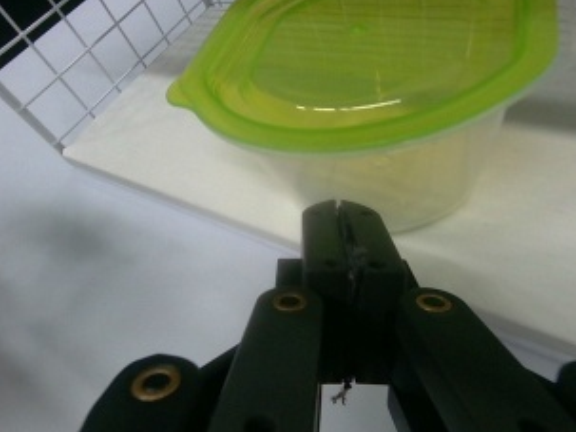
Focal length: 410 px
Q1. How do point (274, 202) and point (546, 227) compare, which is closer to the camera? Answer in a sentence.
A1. Of the two, point (274, 202) and point (546, 227), the one nearest the camera is point (546, 227).

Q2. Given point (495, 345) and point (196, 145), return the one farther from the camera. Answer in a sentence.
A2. Checking point (495, 345) against point (196, 145), the farther from the camera turns out to be point (196, 145).

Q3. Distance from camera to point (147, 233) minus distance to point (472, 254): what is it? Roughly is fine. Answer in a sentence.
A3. Behind point (472, 254), at a greater camera distance, sits point (147, 233), by 70 millimeters.

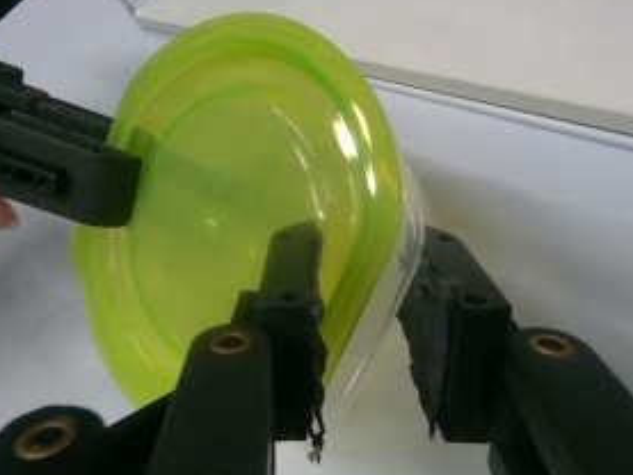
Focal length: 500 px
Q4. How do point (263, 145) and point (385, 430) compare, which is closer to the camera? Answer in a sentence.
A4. Of the two, point (263, 145) and point (385, 430), the one nearest the camera is point (263, 145).

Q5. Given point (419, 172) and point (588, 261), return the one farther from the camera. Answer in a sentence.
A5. Checking point (419, 172) against point (588, 261), the farther from the camera turns out to be point (419, 172).

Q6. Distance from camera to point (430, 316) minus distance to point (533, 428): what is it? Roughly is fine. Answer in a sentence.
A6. Behind point (533, 428), at a greater camera distance, sits point (430, 316), by 25 millimeters.

